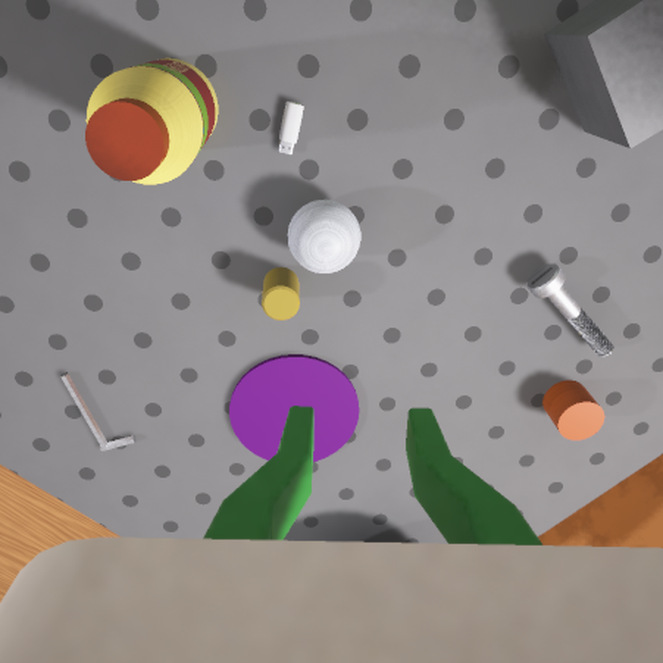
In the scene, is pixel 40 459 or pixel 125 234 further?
pixel 40 459

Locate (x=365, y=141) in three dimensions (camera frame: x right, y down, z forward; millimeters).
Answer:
(20, -110, 352)

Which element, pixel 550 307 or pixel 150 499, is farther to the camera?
pixel 150 499

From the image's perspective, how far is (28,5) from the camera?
310mm

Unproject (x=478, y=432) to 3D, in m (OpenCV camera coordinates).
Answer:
(0.110, 0.076, 0.454)

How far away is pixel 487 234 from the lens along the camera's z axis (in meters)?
0.38

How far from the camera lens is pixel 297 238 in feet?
1.11

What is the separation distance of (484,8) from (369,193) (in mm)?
114

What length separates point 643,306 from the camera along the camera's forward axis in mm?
414

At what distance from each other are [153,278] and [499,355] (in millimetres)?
239

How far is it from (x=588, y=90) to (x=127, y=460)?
0.38 metres

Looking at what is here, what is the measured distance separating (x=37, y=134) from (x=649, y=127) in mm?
326

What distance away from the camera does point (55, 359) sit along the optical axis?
0.40 m

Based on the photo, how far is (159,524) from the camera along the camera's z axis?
47.5 centimetres

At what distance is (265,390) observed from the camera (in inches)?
16.54

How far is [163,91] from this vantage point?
25.2 cm

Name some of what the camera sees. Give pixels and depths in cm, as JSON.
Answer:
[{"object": "ball", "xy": [324, 235], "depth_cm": 33.3}, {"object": "cylinder", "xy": [281, 294], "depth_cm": 35.6}, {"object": "plug", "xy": [290, 127], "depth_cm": 33.8}, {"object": "block", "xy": [634, 59], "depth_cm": 29.0}, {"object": "bolt", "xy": [568, 306], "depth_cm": 39.1}, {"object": "bottle", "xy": [150, 121], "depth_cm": 23.2}]
